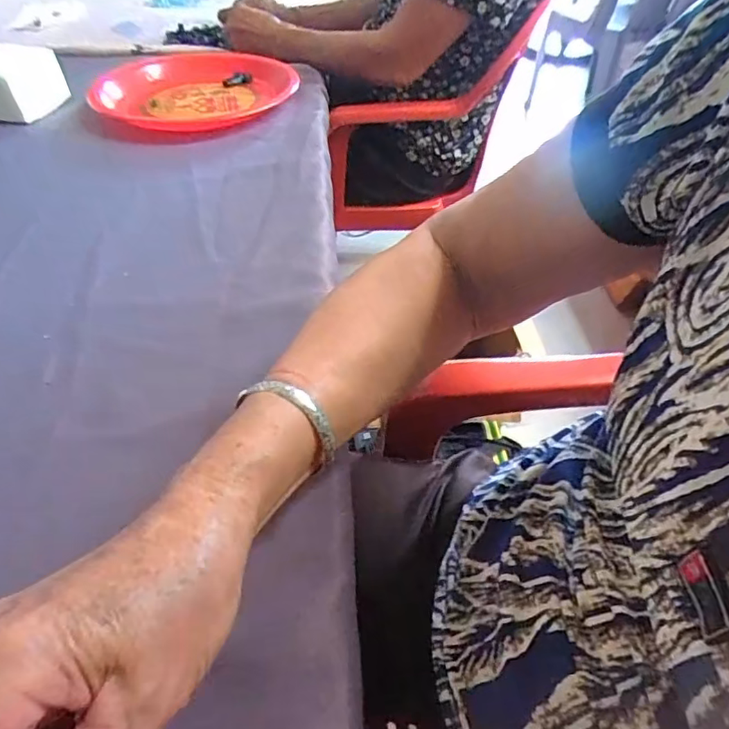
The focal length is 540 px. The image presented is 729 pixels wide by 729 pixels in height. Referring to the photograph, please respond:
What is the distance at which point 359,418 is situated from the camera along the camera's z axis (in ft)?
0.910

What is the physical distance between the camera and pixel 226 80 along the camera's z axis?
755 mm

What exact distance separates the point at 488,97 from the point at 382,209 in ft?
0.784

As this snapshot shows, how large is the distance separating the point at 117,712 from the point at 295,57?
82.9 cm

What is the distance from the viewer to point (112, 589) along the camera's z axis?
176mm

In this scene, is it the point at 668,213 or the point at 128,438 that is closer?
the point at 668,213

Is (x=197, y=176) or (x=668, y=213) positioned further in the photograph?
(x=197, y=176)

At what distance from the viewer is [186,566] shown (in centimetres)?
18.6

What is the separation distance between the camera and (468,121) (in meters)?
0.841

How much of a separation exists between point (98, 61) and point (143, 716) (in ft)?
3.090

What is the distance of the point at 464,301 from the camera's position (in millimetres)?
326

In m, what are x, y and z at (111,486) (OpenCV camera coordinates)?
(-0.139, 0.067, 0.300)

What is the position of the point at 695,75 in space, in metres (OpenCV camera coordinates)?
(0.125, -0.109, 0.206)

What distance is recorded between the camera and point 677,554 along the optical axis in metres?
0.187

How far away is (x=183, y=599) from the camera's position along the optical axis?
0.596ft

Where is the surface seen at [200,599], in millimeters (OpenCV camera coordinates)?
(-56, 80, 185)

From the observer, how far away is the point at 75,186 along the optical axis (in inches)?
22.08

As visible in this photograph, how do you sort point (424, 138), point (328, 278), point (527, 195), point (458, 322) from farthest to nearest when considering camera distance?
point (424, 138)
point (328, 278)
point (458, 322)
point (527, 195)

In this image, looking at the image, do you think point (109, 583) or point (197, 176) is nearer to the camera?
point (109, 583)

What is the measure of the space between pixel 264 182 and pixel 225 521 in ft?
1.420

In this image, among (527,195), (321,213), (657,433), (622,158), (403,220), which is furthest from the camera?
(403,220)

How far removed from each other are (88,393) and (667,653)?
0.338 metres

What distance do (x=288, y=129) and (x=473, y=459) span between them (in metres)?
0.473
